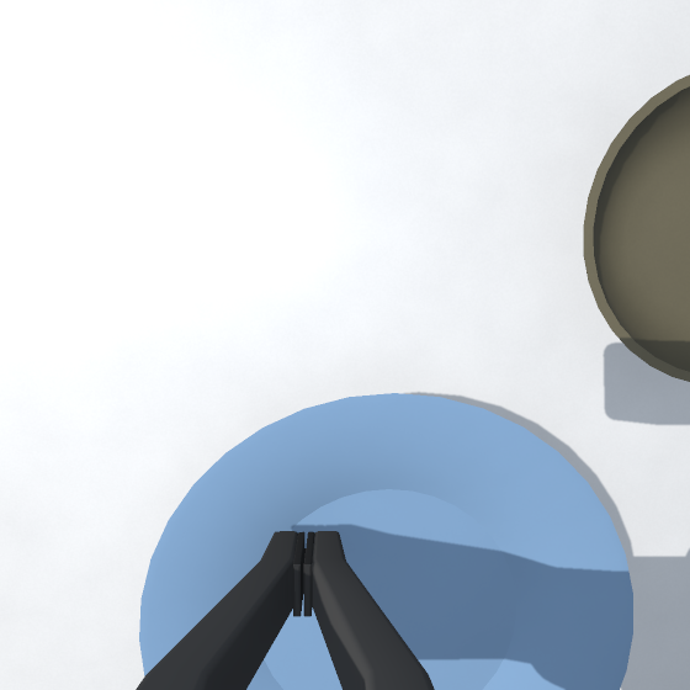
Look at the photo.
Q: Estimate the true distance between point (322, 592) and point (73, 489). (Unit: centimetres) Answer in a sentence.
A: Point (322, 592) and point (73, 489) are 9.7 centimetres apart.
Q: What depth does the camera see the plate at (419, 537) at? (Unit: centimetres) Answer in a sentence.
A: From where the picture was taken, the plate at (419, 537) is about 17.4 centimetres away.
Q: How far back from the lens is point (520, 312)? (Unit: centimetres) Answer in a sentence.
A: Along the camera's viewing axis, point (520, 312) is 16.9 centimetres out.
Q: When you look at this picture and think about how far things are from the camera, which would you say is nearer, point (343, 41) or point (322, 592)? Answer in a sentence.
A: Of point (343, 41) and point (322, 592), nearest the camera position is point (322, 592).
